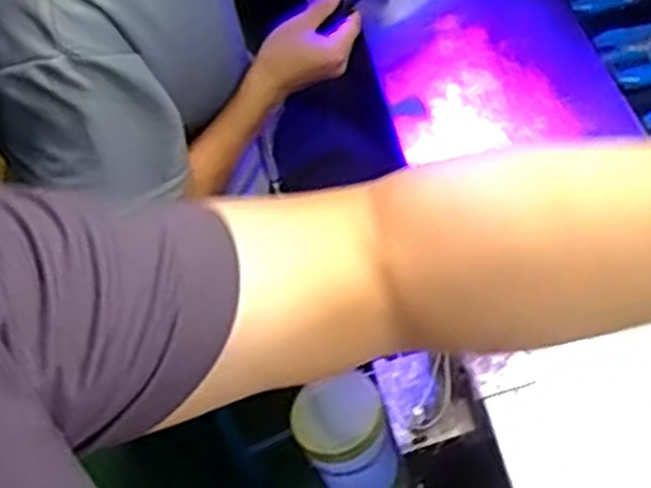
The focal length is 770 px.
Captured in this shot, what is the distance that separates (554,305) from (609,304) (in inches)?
0.90

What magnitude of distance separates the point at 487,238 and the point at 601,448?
1.092 feet

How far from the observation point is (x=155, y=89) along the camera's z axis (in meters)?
0.662

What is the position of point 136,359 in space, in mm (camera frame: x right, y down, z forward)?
(-57, 36, 275)

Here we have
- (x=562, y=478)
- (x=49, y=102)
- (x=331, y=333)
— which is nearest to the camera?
(x=331, y=333)

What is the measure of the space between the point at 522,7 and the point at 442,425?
48.3 cm

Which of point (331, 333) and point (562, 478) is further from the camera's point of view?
point (562, 478)

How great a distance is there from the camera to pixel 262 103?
783mm

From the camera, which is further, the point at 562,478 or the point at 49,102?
the point at 49,102

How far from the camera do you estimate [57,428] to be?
0.259 metres

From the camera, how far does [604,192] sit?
28.9cm

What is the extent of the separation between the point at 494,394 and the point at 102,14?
411 millimetres

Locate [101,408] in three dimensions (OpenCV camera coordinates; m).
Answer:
(-0.067, 0.051, 0.274)

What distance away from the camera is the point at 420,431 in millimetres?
646

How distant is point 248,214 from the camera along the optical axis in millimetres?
332

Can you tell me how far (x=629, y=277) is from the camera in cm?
28.8

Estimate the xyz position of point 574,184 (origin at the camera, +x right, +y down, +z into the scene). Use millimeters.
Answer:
(99, -23, 295)

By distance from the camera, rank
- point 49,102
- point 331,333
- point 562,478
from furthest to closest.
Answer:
point 49,102, point 562,478, point 331,333

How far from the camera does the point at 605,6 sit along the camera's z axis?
0.872 meters

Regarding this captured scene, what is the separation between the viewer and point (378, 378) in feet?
2.244

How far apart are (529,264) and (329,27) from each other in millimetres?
518
